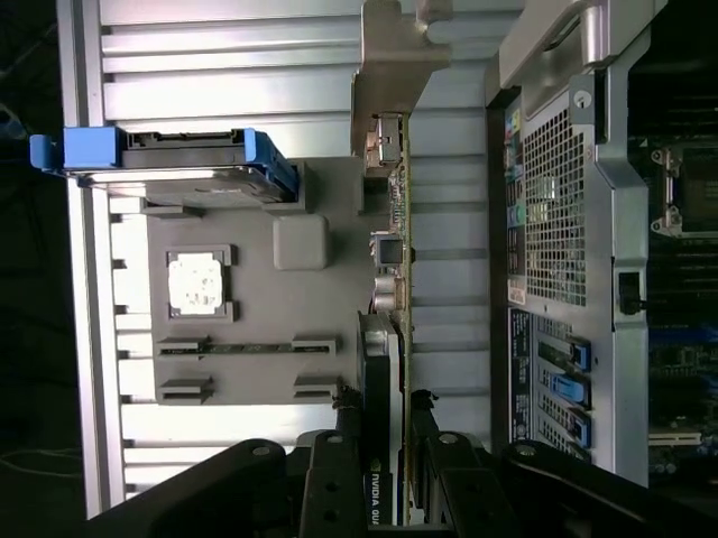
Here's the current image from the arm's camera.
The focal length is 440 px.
Looking through the camera, the surface at (386, 200) is about 34.9 centimetres away.
Looking through the camera, the surface at (690, 157) is about 34.8 centimetres away.
Looking through the camera, the surface at (35, 447) is about 130.4 centimetres away.
Looking through the camera, the surface at (383, 446) is about 13.4 centimetres away.
Looking through the camera, the surface at (523, 21) is about 26.7 centimetres away.
